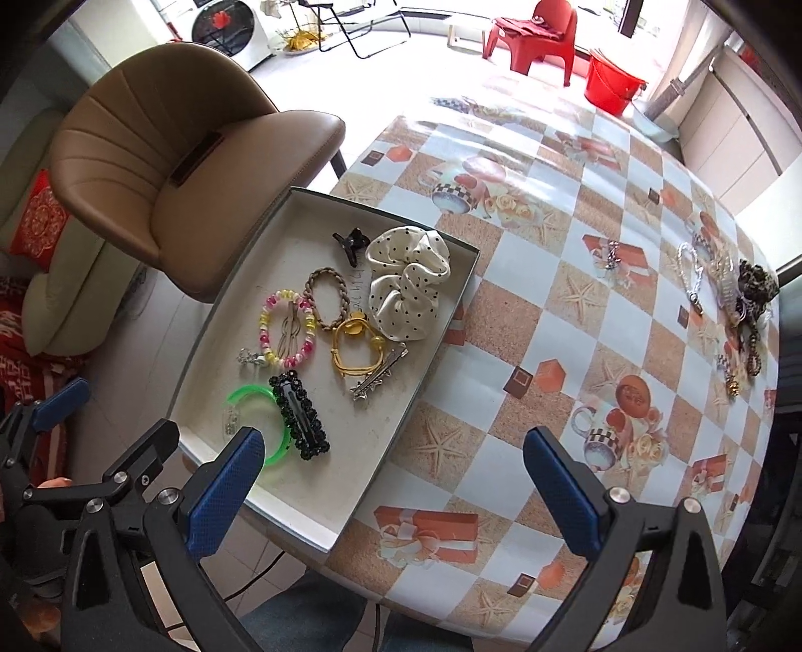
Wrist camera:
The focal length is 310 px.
**Question:** From the gripper camera's point of view, where exactly is the black beaded barrette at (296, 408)? Please answer with x, y, z in m using the axes x right, y down, z forward.
**Answer:** (-0.085, 0.057, 0.258)

**Question:** Provide the 3D position vector of the white dotted scrunchie in the camera's frame, axes x right, y down, z forward, in m.
**Answer:** (0.013, -0.073, 0.262)

